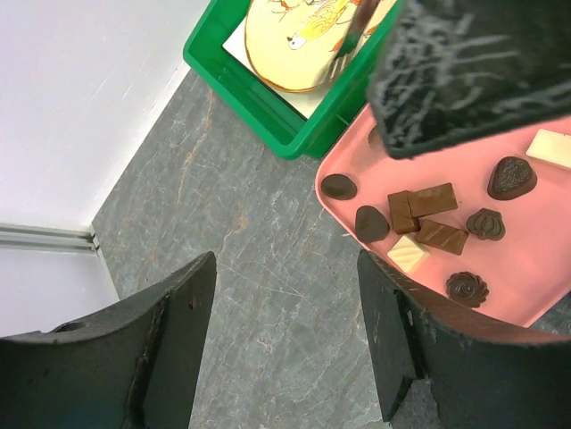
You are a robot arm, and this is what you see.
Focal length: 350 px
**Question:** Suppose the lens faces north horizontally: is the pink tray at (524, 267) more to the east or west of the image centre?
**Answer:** East

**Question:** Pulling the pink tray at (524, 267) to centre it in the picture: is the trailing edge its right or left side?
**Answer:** Right

